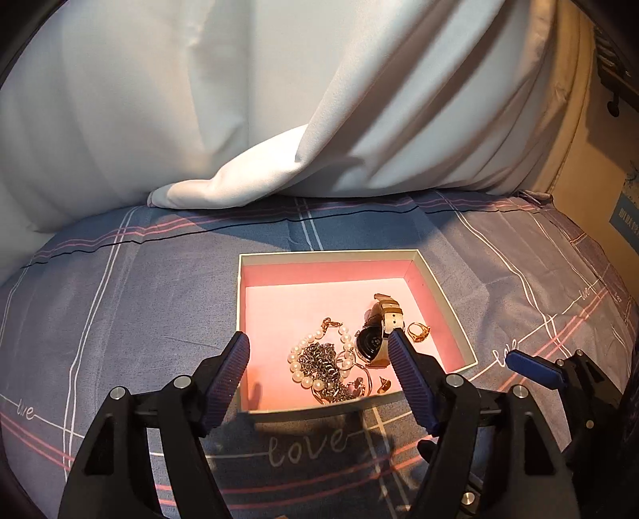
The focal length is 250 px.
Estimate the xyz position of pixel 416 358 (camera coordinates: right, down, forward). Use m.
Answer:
(0.039, 0.036, 0.088)

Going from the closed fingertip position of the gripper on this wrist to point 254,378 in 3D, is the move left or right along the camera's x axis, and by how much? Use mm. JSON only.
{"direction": "left", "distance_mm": 56}

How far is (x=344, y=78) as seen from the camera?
0.151 meters

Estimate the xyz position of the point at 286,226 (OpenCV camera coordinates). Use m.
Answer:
(-0.046, -0.060, 0.340)

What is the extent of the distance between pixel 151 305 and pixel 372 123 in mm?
323

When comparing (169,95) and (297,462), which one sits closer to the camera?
(297,462)

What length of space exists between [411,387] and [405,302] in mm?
202

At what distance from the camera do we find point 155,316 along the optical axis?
0.723 feet

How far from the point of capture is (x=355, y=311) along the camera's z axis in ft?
0.846

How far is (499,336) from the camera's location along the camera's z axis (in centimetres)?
23.5

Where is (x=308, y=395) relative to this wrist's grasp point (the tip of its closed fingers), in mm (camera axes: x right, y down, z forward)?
(-9, 73, 59)

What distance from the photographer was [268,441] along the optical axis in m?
0.154

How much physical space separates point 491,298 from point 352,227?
0.224m

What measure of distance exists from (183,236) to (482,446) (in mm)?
442

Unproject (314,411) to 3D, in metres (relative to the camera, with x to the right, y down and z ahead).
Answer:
(-0.004, 0.100, 0.152)

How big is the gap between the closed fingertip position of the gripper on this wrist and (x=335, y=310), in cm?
12.7

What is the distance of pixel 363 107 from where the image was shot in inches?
8.36

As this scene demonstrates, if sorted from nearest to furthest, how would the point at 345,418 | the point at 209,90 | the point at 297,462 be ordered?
the point at 297,462 → the point at 345,418 → the point at 209,90

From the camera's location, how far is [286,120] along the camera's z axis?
0.856 feet

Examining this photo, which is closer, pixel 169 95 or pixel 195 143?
pixel 169 95

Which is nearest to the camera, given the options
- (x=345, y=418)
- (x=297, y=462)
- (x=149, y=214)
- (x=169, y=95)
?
(x=297, y=462)

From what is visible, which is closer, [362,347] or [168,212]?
[362,347]

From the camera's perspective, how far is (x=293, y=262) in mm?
248

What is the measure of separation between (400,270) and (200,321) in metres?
0.234

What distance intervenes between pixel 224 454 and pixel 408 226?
380 millimetres

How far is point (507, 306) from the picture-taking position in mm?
264

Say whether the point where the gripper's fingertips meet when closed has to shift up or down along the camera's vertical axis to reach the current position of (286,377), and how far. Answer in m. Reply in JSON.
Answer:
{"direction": "down", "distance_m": 0.061}
